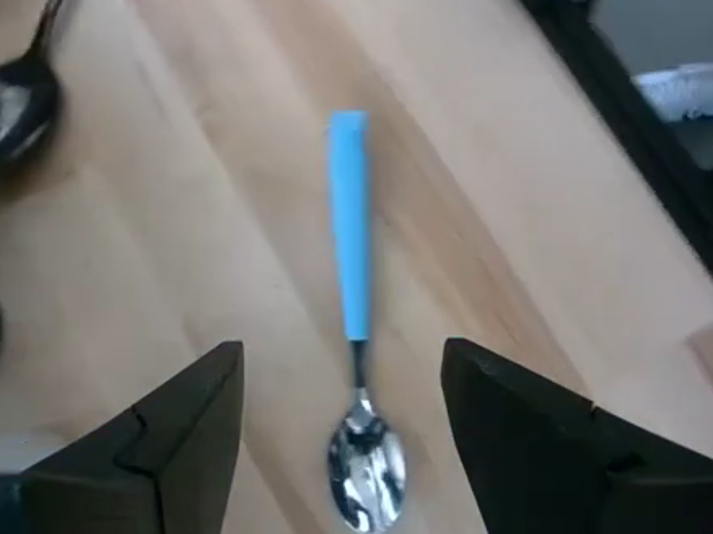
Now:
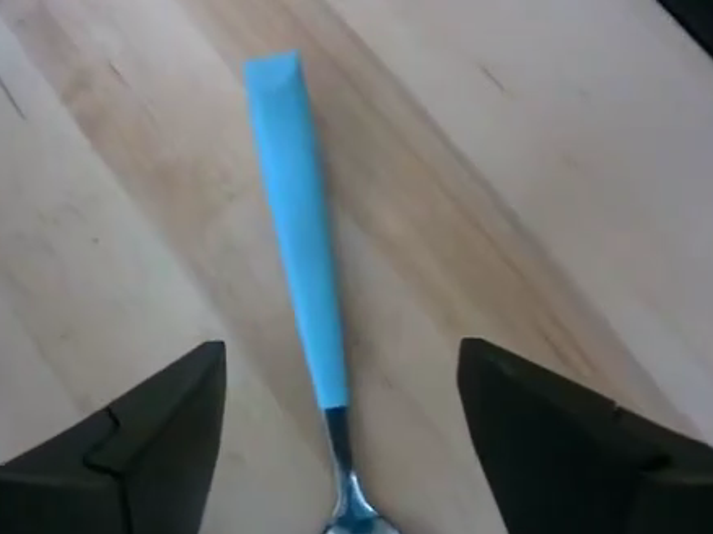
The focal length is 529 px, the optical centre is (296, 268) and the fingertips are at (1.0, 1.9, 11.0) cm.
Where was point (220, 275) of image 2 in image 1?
[287, 247]
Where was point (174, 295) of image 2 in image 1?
[255, 254]
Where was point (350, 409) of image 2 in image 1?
[367, 342]
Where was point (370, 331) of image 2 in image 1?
[385, 295]
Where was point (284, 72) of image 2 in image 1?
[352, 122]
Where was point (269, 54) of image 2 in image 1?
[345, 110]
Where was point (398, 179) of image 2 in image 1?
[415, 198]
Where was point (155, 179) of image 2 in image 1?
[250, 175]
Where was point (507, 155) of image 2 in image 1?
[491, 190]
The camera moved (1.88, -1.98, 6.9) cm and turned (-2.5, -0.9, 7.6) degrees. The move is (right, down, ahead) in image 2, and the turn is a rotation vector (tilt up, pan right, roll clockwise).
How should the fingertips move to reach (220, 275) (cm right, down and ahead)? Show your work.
Same point in image 1: (287, 247)
Lens distortion: small
Without the rotation = (287, 247) rotated by (2.5, 0.9, -7.6) degrees = (291, 225)
Disparity in x = 291 - 220 = 71 px
Pixels from centre = 291 - 296 = -5 px
Depth = (focal length * move right - pixels from centre * move ahead) / disparity = (529 * 1.88 - (-5) * 6.9) / 71 = (994.52 - (-34.5)) / 71 = 1029.02 / 71 = 14.5 cm
Right of the camera = (x - centre x) * depth / focal length = (220 - 296) * 14.5 / 529 = -2.1 cm
Down from the camera = (y - centre y) * depth / focal length = (275 - 268) * 14.5 / 529 = 0.2 cm
From the fingertips = (right, down, depth) - fingertips = (-2.1, 0.2, 14.5) - (1.0, 1.9, 11.0) = (-3.1, -1.7, 3.5) cm
Would closing now pinch that exact spot? no
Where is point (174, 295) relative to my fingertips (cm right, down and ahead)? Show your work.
Same point in image 1: (255, 254)
Lens distortion: small
Without the rotation = (255, 254) rotated by (2.5, 0.9, -7.6) degrees = (260, 236)
Disparity in x = 260 - 174 = 86 px
Pixels from centre = 260 - 296 = -36 px
Depth = (focal length * move right - pixels from centre * move ahead) / disparity = (529 * 1.88 - (-36) * 6.9) / 86 = (994.52 - (-248.4)) / 86 = 1242.92 / 86 = 14.5 cm
Right of the camera = (x - centre x) * depth / focal length = (174 - 296) * 14.5 / 529 = -3.3 cm
Down from the camera = (y - centre y) * depth / focal length = (295 - 268) * 14.5 / 529 = 0.7 cm
From the fingertips = (right, down, depth) - fingertips = (-3.3, 0.7, 14.5) - (1.0, 1.9, 11.0) = (-4.3, -1.2, 3.5) cm
Would closing now pinch that exact spot? no
